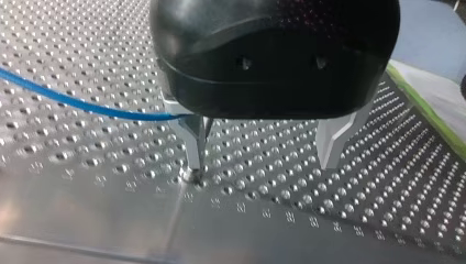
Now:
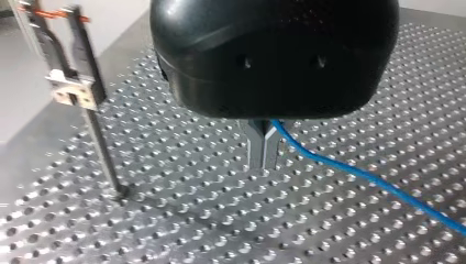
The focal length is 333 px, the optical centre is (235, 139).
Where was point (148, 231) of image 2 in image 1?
out of view
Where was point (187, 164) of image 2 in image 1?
out of view
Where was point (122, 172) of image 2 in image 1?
out of view
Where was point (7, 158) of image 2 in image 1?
out of view
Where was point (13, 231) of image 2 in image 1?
out of view
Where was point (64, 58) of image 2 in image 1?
out of view
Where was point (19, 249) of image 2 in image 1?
out of view
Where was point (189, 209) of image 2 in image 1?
out of view
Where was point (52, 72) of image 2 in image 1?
out of view
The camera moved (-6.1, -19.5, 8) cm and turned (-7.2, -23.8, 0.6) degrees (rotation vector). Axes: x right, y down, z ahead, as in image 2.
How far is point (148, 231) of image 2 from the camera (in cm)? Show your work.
Match in image 1: out of view, so can't triangulate
Depth ≈ 27.2 cm
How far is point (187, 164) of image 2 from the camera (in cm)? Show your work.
Match in image 1: out of view, so can't triangulate
Depth ≈ 32.5 cm
